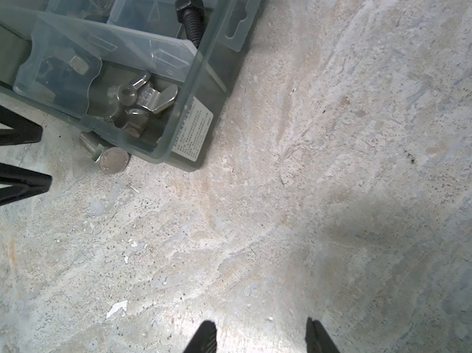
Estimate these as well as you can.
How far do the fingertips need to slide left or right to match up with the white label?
About 3.9 cm to the left, I think.
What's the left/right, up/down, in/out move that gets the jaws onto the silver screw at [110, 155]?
Head 11.4 cm to the left, 2.1 cm up and 13.0 cm forward.
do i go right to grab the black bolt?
No.
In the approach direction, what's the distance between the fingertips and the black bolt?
Estimated 17.3 cm.
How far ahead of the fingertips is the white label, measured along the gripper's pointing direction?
Still 10.5 cm.
